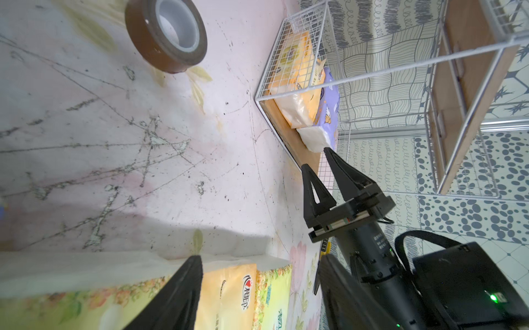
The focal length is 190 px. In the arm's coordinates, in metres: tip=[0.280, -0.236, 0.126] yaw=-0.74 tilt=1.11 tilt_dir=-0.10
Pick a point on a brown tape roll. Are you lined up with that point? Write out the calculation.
Brown tape roll: at (151, 24)
Where the gripper would land, going straight down: (149, 233)
Error right in the image ≈ -0.023 m
Error up in the image ≈ 0.143 m
Image right, in the arm's axes = (cos(yaw), sin(yaw)) = (cos(-0.74), sin(-0.74)) = (0.738, -0.674)
Image up, in the arm's axes = (-sin(yaw), cos(yaw)) = (0.674, 0.738)
Move = error right × image right + error up × image up = -0.023 × (0.738, -0.674) + 0.143 × (0.674, 0.738) = (0.079, 0.121) m
Target = tip + move = (0.280, -0.236) + (0.079, 0.121) = (0.359, -0.115) m
Length of the move = √(0.079² + 0.121²) = 0.145 m
Lined up (within 0.02 m)? 0.145 ≥ 0.02, so no
